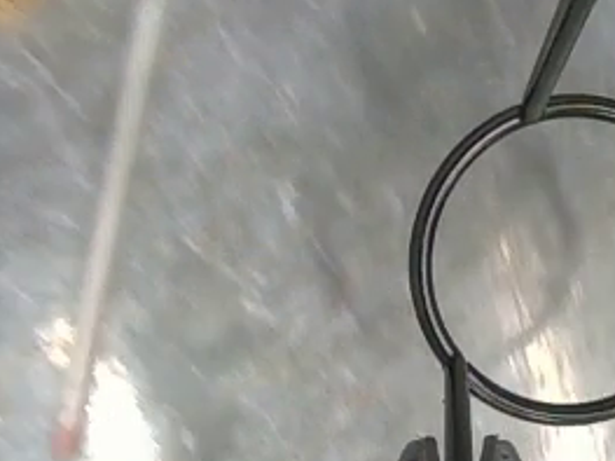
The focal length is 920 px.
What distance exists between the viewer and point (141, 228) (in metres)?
0.281

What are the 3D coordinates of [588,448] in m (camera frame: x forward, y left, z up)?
(0.285, -0.091, -0.070)

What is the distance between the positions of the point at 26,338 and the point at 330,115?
0.109 metres

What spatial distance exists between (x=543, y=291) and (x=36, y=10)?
0.551 ft

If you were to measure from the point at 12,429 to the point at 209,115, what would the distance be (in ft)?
0.351

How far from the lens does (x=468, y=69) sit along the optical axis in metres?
0.286

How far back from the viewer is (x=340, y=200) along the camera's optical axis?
0.931ft

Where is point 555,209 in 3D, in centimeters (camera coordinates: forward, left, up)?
(28.6, -7.8, 0.7)

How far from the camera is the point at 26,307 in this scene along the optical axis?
0.280 meters

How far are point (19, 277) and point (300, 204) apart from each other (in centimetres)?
8.2

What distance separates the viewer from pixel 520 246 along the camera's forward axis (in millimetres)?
285

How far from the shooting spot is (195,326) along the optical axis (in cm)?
28.1

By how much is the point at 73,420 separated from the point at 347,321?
0.085 meters

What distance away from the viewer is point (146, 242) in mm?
281

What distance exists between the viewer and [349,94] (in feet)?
0.934

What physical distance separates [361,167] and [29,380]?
115 millimetres

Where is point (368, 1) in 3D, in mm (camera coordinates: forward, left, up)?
(286, -19, 68)

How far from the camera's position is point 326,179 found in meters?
0.284
